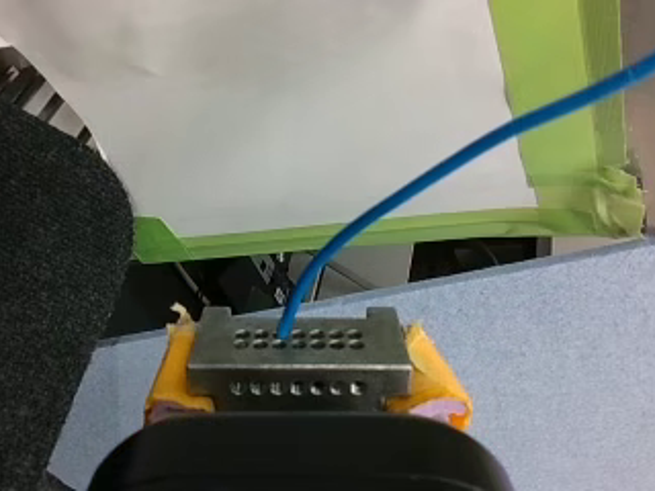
Estimate the distance from the camera to the point at x=21, y=416.
[A] 509 mm [B] 778 mm [C] 333 mm
=> [C]
Which of the two, the point at x=224, y=387 or the point at x=134, y=64, is further from the camera?
[A] the point at x=224, y=387 [B] the point at x=134, y=64
=> [B]
Is the point at x=479, y=226 less than 800 mm out from the lens?
[A] No [B] Yes
=> [B]
Looking at this photo, what's the depth of the point at x=228, y=101?
[A] 510 mm [B] 201 mm [C] 320 mm [D] 814 mm
=> [C]
Along the viewing direction, how far away is the point at x=107, y=82?
[A] 347 mm [B] 187 mm
=> [A]
I'd like the distance from the camera to the point at x=596, y=352.
[A] 39 mm [B] 83 mm [C] 176 mm [D] 375 mm
=> [D]
Between the point at x=596, y=352 and the point at x=134, y=64, how far is it?
[A] 183 mm [B] 311 mm
=> [B]
